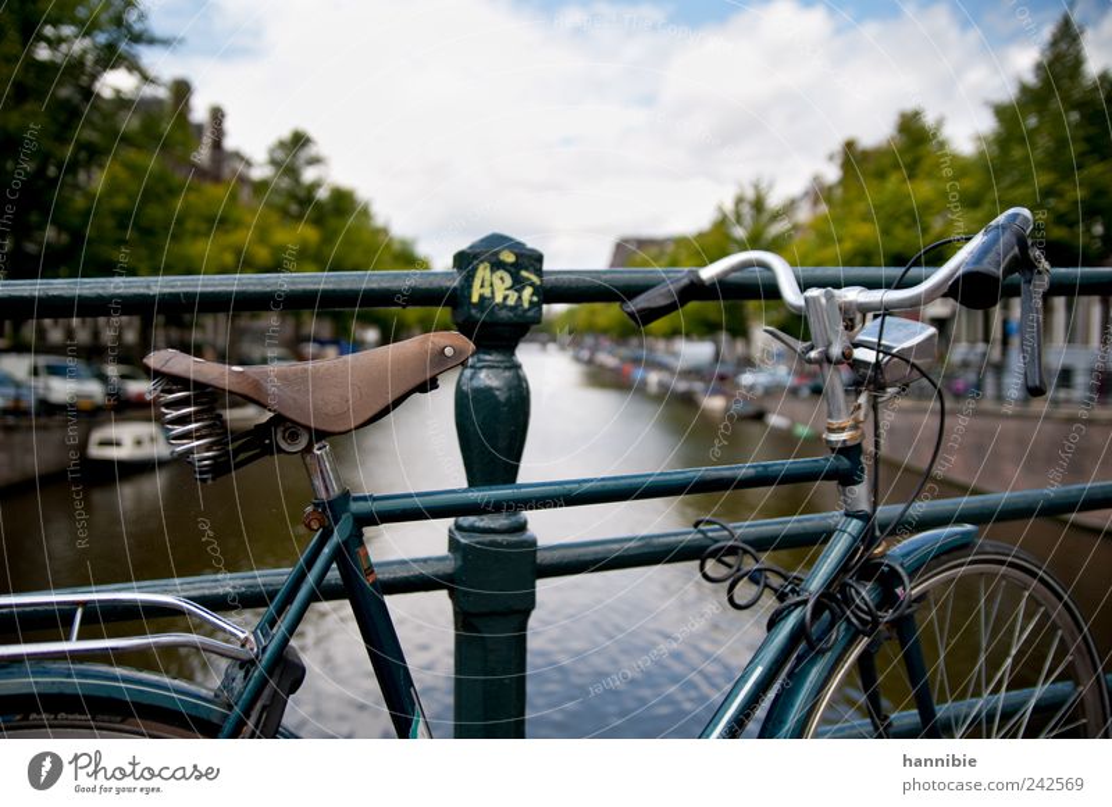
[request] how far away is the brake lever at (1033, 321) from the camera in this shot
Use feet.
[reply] ~4.3 feet
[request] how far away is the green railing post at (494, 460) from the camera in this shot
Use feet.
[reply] ~4.7 feet
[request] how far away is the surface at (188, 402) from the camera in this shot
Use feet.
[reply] ~4.0 feet
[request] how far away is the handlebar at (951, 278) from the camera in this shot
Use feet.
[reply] ~4.2 feet
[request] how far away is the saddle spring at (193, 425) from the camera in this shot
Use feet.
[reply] ~4.0 feet
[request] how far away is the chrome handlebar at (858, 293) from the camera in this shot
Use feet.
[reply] ~4.6 feet
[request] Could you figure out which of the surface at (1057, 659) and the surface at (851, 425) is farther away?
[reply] the surface at (1057, 659)
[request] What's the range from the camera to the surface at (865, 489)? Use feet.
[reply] ~4.8 feet
